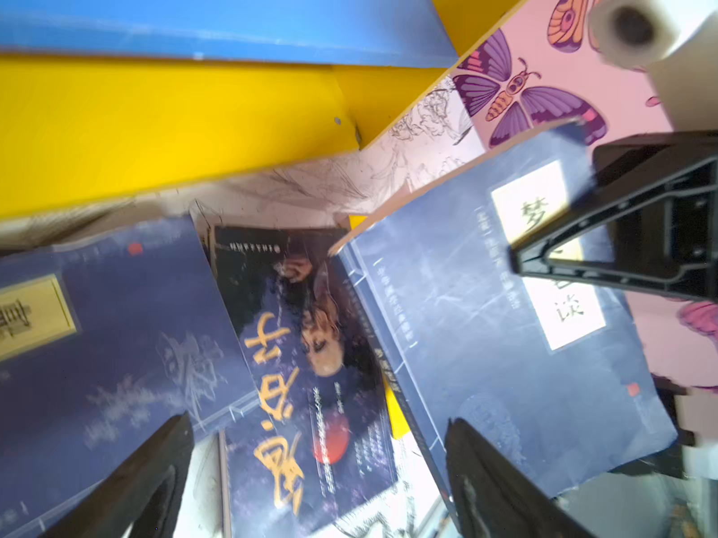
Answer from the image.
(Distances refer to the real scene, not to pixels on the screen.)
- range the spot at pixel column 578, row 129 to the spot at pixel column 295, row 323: 20.6 cm.
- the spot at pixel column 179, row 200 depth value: 23.6 cm.
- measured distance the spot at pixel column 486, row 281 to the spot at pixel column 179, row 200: 23.5 cm.
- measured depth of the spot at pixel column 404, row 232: 15.6 cm.
